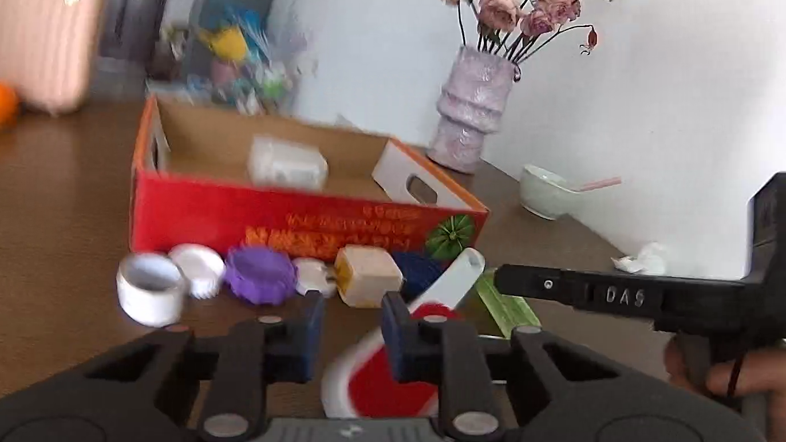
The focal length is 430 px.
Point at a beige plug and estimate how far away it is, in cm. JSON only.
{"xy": [367, 273], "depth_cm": 31.5}
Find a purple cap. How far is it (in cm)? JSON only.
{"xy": [261, 273], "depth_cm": 29.2}
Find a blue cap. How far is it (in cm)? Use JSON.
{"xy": [415, 268], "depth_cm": 36.5}
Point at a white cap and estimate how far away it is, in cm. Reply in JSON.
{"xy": [198, 268], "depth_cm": 28.2}
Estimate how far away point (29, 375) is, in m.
0.163
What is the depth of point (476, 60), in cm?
74.7
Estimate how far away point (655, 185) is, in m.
0.635
